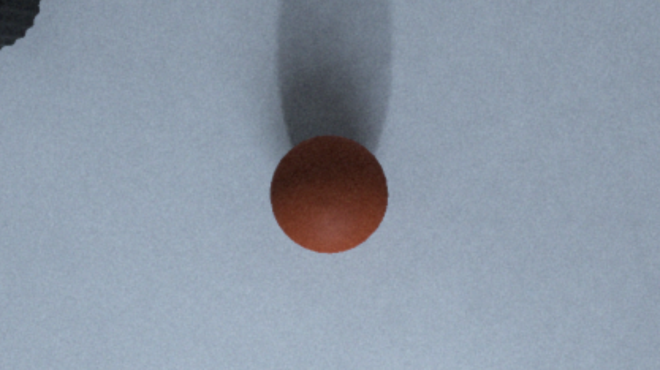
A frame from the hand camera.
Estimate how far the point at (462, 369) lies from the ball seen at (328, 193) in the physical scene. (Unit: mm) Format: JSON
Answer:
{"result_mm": 113}
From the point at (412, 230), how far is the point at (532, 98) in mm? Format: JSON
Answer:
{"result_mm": 70}
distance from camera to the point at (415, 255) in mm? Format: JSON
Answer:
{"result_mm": 214}
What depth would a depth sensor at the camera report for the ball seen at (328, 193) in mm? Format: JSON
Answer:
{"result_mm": 168}
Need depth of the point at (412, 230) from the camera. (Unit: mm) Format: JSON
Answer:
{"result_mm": 212}
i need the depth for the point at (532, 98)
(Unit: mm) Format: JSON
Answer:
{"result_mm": 197}
